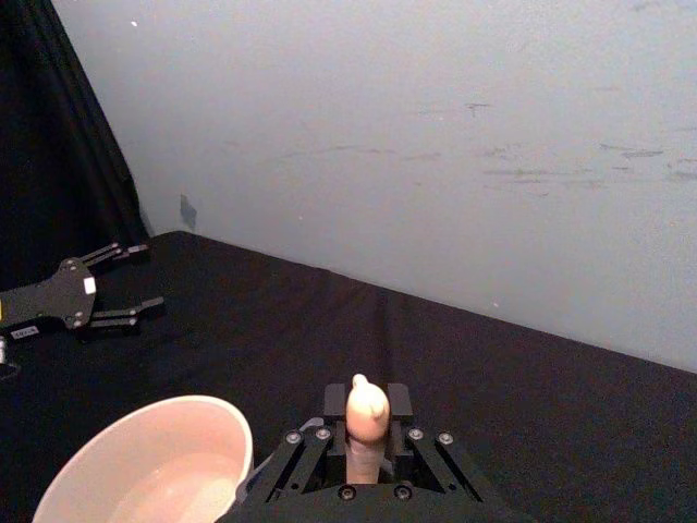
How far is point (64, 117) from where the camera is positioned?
0.826m

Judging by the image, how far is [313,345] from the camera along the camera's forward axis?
467 millimetres

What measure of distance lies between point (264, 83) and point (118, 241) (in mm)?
597

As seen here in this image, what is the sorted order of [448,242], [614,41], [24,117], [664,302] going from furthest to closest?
[24,117] > [448,242] > [664,302] > [614,41]

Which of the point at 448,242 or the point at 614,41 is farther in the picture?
the point at 448,242

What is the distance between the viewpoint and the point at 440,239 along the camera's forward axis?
46.4cm

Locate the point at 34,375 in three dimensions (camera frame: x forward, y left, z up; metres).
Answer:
(0.506, 0.371, -0.135)

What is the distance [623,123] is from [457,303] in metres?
0.244

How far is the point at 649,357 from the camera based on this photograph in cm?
37.3

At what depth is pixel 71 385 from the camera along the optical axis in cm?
47.5

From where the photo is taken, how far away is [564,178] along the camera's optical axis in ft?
1.153

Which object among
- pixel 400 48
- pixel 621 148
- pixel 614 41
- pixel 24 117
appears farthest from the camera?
pixel 24 117

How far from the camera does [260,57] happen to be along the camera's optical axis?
513 millimetres

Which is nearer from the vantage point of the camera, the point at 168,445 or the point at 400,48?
the point at 168,445

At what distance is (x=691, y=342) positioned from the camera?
34.6 centimetres

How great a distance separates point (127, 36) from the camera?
0.682 meters

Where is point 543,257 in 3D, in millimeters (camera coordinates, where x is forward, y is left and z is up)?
(395, -183, 4)

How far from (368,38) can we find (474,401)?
348 mm

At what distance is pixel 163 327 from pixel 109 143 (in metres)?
0.533

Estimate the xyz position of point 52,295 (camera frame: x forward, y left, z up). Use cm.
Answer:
(36.6, 25.2, -2.9)

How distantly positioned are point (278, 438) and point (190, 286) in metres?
0.360

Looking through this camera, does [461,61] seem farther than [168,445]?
Yes

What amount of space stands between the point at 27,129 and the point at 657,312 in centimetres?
102.9
